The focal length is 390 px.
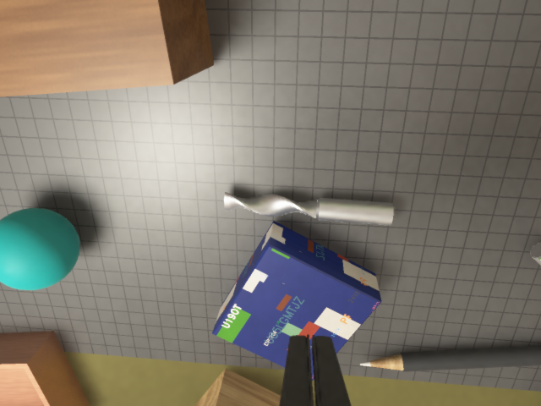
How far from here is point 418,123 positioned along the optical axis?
18.2cm

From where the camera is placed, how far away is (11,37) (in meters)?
0.13

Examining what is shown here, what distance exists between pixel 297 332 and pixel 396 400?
10.6 centimetres

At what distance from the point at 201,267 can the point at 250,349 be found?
0.05 meters

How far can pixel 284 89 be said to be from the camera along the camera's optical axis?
0.596 ft

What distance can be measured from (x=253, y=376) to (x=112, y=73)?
0.21 metres

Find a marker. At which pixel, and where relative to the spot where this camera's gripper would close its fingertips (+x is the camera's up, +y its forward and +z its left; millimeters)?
(486, 358), offset (-44, 94, -111)

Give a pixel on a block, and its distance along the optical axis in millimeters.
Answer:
(57, 46), 129 millimeters

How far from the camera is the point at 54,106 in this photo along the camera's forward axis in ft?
0.65

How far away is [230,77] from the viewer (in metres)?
0.18

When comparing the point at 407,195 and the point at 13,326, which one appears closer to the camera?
the point at 407,195

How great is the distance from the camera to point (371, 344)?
0.24 meters

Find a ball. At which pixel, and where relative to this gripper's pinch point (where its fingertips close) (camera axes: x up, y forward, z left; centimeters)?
(31, 249), offset (2.4, 6.0, 12.8)

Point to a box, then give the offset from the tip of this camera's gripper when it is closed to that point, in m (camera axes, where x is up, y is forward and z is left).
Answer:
(295,296), offset (-0.002, 0.069, 0.001)

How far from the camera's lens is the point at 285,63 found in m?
0.18

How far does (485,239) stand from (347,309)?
81mm

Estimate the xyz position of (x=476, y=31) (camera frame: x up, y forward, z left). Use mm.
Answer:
(72, 163, -86)

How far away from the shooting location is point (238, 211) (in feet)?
0.69

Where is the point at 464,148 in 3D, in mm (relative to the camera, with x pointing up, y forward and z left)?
(26, 184, -92)
